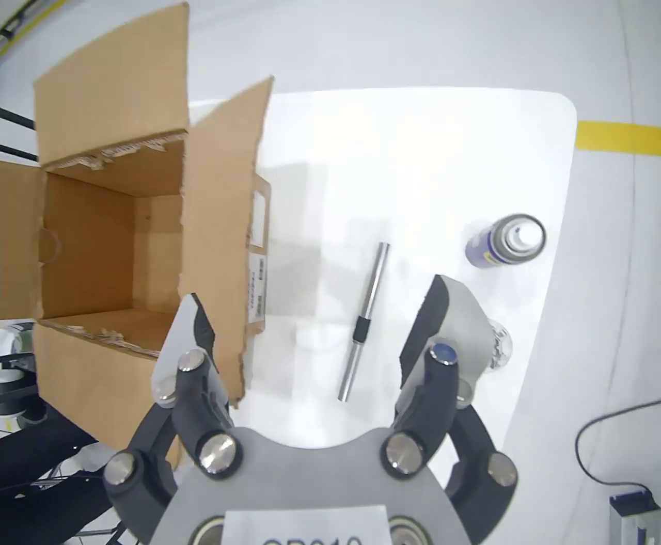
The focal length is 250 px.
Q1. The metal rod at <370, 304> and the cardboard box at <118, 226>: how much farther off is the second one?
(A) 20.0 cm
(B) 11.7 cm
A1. B

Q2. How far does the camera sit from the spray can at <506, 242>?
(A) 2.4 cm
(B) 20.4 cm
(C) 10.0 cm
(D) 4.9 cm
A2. B

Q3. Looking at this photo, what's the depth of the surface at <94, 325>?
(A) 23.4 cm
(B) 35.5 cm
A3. B

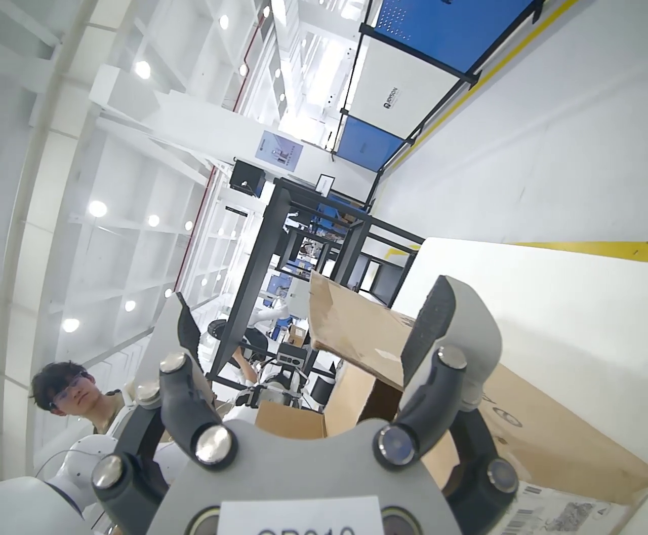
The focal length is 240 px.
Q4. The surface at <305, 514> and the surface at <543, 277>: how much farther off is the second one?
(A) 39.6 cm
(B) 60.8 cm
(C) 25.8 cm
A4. C

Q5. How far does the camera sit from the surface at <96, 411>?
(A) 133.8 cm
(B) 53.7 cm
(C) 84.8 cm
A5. C

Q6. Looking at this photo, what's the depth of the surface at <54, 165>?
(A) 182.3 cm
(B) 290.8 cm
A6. B

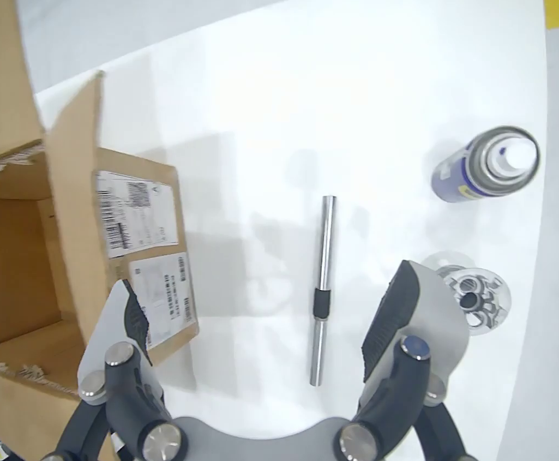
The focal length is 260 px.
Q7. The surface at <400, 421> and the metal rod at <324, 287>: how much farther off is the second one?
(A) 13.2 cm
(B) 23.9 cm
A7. B

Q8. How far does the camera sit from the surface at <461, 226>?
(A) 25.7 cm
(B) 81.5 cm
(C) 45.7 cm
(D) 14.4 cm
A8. A

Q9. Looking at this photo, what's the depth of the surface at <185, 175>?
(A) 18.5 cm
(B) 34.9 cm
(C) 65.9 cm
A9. B

